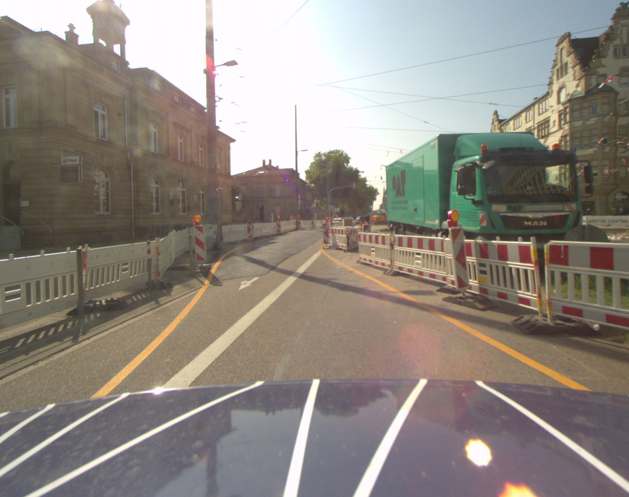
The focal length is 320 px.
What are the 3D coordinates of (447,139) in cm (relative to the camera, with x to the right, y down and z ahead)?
(346, -285, 801)

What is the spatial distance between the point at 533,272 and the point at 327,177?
69.8 metres

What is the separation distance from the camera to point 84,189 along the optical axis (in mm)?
17106

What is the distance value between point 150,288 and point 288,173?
56.8m

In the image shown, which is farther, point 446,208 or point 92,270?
point 446,208

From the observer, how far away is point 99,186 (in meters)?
21.4

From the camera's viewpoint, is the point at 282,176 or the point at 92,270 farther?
the point at 282,176

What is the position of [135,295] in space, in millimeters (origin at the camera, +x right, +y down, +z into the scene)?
(-3977, 1028, 7214)

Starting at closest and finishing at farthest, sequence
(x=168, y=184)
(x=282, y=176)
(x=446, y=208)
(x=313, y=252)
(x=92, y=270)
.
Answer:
(x=92, y=270), (x=446, y=208), (x=313, y=252), (x=168, y=184), (x=282, y=176)

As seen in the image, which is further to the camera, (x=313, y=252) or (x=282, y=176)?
(x=282, y=176)

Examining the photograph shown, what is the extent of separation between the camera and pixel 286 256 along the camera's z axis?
13.7 meters

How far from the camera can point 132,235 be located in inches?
806

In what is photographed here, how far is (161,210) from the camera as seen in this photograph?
23.1 m

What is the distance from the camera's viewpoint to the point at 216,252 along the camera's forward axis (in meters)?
14.6

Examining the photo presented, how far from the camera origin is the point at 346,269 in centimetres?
1006

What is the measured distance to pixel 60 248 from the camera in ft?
52.1

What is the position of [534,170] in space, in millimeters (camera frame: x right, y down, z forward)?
(5472, -1951, 7673)

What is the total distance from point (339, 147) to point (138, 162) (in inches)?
2346

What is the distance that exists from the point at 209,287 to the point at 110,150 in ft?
51.8

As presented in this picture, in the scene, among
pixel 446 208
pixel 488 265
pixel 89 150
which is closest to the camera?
pixel 488 265

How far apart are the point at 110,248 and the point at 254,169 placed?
53110 mm

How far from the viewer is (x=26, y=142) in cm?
1537

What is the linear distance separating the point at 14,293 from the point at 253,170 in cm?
6415
